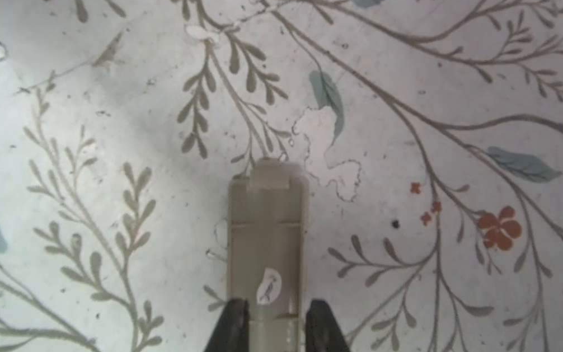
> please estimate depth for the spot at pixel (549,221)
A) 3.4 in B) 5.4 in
B)
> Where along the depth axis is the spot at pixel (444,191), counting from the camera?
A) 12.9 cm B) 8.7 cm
A)
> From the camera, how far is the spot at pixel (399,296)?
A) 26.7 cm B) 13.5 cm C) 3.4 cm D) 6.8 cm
B)
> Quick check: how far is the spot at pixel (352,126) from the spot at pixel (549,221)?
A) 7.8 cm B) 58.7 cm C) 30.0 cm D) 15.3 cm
A)
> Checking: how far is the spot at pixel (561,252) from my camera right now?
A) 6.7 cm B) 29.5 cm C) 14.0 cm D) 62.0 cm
C)
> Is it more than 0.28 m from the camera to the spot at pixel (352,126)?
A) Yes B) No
B)
